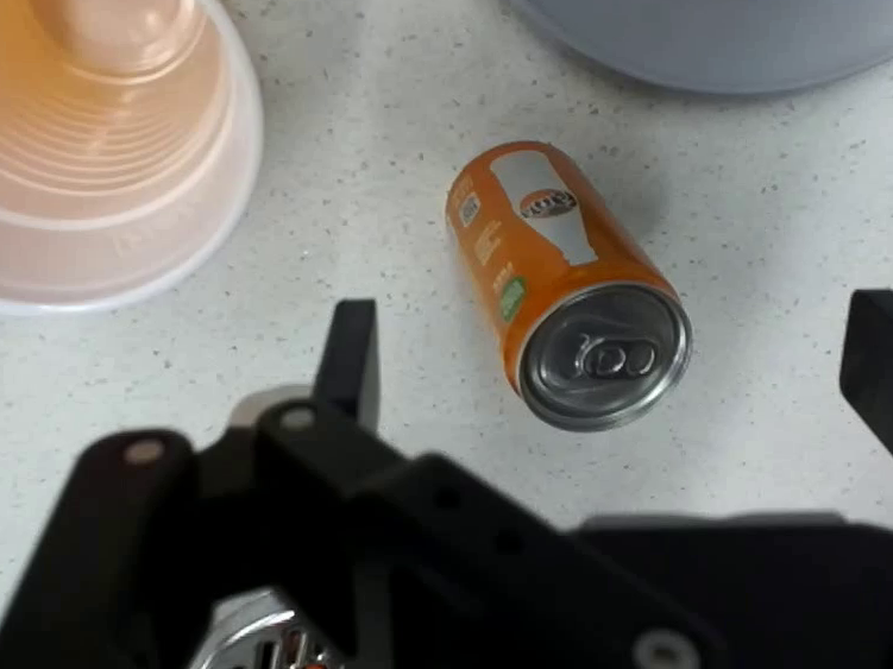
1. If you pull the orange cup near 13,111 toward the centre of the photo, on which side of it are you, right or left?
right
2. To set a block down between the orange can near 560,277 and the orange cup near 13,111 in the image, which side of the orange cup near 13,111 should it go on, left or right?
right
